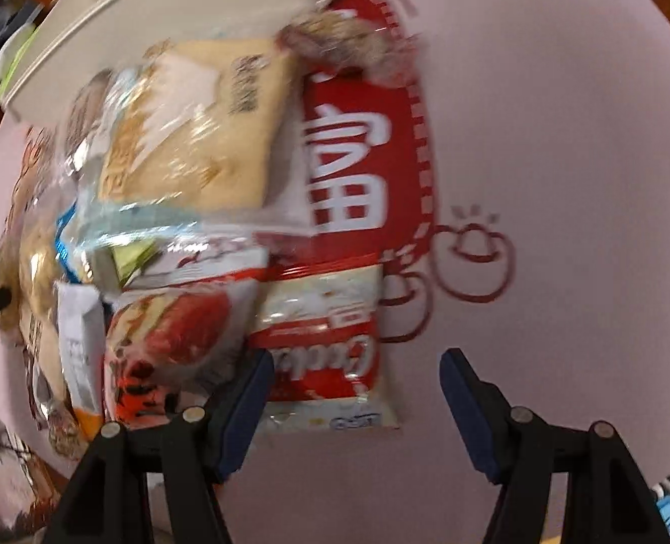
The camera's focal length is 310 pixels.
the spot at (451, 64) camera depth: 0.139 m
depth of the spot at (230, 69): 0.126 m
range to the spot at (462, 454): 0.124 m
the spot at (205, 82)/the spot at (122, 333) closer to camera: The spot at (122, 333)
